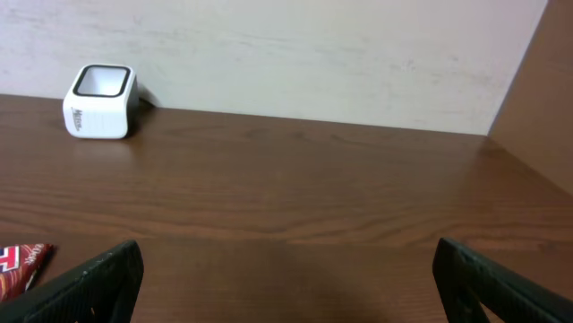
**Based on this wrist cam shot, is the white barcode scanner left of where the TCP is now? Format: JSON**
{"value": true}

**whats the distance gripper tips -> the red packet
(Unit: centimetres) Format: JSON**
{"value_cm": 26.6}

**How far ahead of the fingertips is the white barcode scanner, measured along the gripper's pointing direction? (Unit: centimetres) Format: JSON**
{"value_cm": 35.2}

